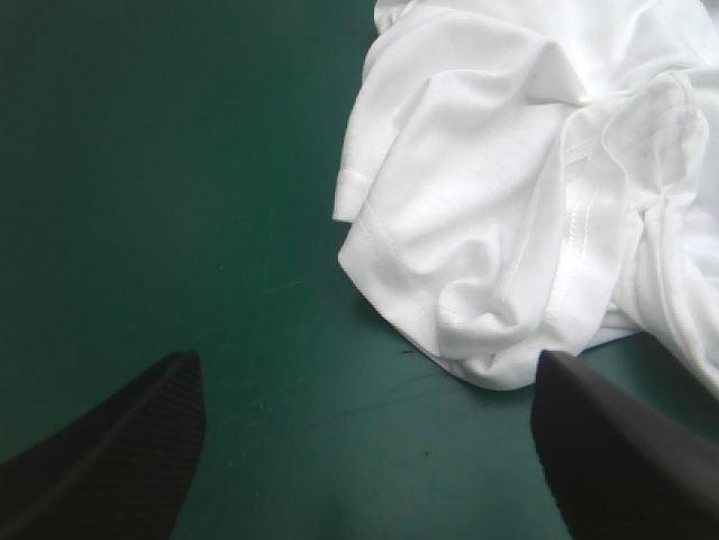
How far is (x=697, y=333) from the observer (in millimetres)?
195

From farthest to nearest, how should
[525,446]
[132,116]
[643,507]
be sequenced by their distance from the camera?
[132,116] → [525,446] → [643,507]

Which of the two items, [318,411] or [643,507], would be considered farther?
[318,411]

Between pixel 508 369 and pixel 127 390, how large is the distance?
0.466ft

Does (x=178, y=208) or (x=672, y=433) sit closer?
(x=672, y=433)

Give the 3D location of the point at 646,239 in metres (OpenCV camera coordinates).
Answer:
(0.111, -0.002, 0.215)

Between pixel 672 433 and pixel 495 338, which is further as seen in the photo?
pixel 495 338

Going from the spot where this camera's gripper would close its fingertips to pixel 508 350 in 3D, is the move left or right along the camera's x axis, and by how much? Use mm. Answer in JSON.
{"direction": "right", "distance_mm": 54}

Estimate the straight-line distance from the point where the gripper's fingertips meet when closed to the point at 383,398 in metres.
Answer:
0.09

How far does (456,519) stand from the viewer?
0.19 m

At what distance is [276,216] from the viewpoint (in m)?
0.26

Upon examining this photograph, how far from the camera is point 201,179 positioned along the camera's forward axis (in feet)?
0.90

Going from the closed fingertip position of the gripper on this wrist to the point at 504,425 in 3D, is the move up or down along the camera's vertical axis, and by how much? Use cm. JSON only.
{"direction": "down", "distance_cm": 3.3}

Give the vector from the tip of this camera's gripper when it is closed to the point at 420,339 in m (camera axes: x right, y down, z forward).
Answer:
(0.023, 0.005, 0.095)

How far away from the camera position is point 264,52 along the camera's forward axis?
0.32m

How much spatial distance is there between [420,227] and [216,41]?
18.9 cm

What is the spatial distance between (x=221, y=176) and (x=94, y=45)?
14.0cm

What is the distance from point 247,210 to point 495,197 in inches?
4.50

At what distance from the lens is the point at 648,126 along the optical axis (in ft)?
0.76

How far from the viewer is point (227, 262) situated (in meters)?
0.25

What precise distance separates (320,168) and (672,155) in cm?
15.1

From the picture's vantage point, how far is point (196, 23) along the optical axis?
0.34 metres

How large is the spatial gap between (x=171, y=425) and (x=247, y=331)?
12.9 cm

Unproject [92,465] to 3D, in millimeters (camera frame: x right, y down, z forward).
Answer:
(-37, 30, 77)

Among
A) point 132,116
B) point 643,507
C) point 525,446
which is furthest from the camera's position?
point 132,116

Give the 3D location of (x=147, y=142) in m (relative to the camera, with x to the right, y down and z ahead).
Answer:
(-0.110, -0.053, 0.293)

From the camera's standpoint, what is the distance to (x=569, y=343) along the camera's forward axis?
7.92 inches
